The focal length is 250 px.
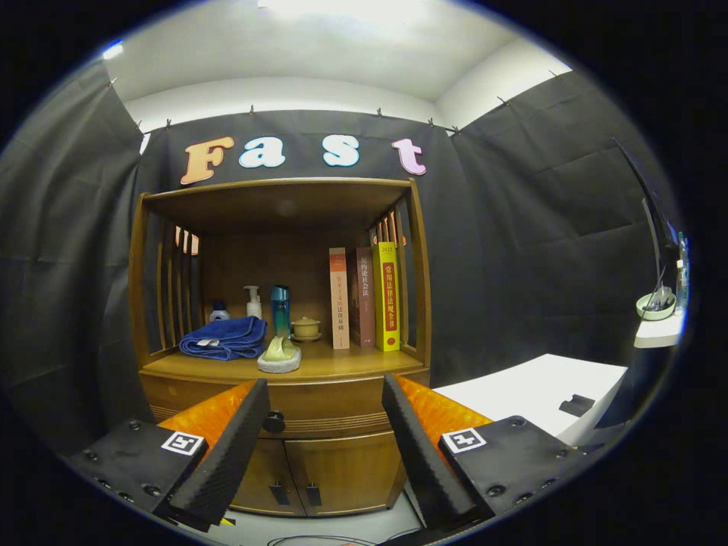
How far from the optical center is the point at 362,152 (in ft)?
4.275

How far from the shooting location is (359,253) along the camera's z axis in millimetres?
645

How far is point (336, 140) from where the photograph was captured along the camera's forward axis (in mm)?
1280

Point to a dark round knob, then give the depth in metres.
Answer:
[274,422], 0.319 metres

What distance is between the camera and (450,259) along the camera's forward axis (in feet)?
4.203

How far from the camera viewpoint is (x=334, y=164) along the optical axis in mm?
1240

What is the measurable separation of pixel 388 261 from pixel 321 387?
35.4cm

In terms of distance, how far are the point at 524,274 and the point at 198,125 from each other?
7.353 feet

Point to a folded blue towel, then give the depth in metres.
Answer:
(225, 338), 0.481 metres

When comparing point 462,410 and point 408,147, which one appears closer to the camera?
point 462,410

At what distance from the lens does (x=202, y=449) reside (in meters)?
0.050

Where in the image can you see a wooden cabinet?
(327, 397)

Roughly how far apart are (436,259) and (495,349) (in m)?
0.666

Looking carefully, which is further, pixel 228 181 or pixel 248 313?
pixel 228 181

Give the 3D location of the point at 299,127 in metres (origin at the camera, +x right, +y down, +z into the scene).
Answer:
(-0.351, -1.053, 1.259)

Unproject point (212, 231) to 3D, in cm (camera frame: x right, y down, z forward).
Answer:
(-46.5, -15.5, 66.2)

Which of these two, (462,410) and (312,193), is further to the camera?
(312,193)

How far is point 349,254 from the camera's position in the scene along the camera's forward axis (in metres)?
0.687

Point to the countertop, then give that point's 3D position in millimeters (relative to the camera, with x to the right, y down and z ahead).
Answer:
(347, 362), at (-29, 212, 485)

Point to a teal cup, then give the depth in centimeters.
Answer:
(280, 309), 68.8 centimeters

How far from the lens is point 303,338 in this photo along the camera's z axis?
678 mm

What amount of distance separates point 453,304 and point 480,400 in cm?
83.6

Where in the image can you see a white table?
[537,398]
